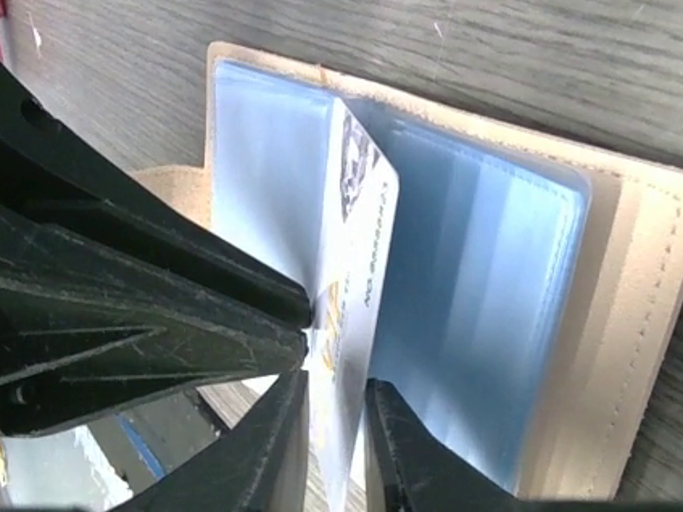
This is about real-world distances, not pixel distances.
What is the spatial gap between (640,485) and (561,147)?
6.3cm

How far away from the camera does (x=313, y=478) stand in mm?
217

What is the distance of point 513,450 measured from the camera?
13.3cm

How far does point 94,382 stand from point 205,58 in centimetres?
11.0

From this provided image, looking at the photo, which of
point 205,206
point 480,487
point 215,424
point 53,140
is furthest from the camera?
point 215,424

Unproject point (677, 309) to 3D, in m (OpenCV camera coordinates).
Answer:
(0.055, 0.009, 0.112)

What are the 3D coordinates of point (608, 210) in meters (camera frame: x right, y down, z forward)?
(0.045, -0.008, 0.119)

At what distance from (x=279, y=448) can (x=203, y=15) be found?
0.549 feet

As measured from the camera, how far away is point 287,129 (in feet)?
0.59

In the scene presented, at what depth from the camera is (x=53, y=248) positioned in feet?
0.47

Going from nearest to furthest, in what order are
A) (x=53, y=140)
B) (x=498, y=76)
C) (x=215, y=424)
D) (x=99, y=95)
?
(x=498, y=76), (x=53, y=140), (x=215, y=424), (x=99, y=95)

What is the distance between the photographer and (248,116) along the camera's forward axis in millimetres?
193

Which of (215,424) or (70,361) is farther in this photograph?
(215,424)

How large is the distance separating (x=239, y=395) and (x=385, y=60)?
0.453 feet

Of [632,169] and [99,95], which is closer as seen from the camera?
[632,169]

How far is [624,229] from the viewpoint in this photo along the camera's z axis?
118 millimetres

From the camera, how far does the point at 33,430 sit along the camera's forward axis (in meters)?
0.17

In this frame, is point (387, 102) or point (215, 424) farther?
point (215, 424)

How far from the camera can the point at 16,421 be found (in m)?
0.17

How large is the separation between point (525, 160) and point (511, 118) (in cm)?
1.3

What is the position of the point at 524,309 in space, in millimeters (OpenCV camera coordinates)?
(34, 10, 128)

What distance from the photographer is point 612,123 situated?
0.392 feet

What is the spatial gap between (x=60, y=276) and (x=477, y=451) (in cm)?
9.3
